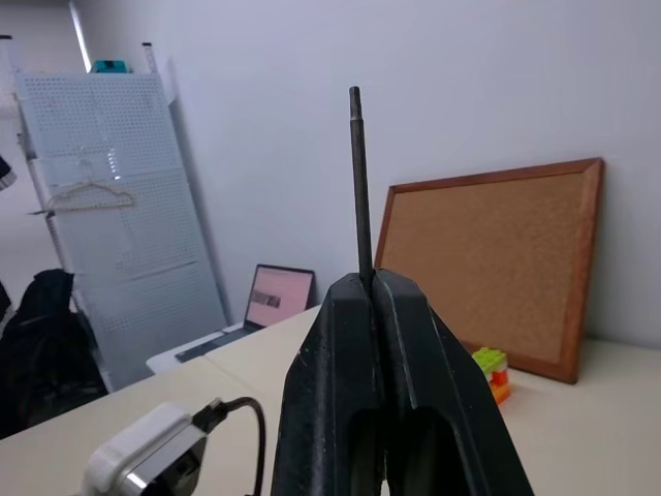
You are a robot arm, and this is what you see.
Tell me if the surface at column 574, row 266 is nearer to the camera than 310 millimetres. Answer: no
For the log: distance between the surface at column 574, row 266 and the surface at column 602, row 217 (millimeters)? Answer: 98
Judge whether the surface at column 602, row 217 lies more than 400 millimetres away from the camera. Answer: yes
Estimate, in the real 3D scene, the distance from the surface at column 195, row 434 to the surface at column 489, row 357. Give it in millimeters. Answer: 378
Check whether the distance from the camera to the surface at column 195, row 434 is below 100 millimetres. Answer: no
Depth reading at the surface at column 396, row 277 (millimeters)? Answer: 88
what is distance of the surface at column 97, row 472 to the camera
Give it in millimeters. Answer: 194
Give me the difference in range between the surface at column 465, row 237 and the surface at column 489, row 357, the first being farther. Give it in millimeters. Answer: 181
